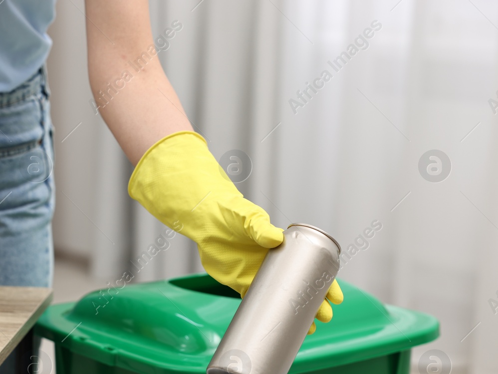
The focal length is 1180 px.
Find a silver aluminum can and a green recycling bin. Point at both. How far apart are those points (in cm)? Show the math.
Silver aluminum can: at (275, 316), depth: about 99.4 cm
Green recycling bin: at (197, 328), depth: about 123.5 cm
Offset across the image: about 5.8 cm
Depth offset = 123.5 - 99.4 = 24.1 cm
Distance = sqrt(offset across the image^2 + depth offset^2) = sqrt(5.8^2 + 24.1^2) = 24.8 cm
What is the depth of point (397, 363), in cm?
135.1
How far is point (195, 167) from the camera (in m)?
1.166
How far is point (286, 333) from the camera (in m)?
0.995
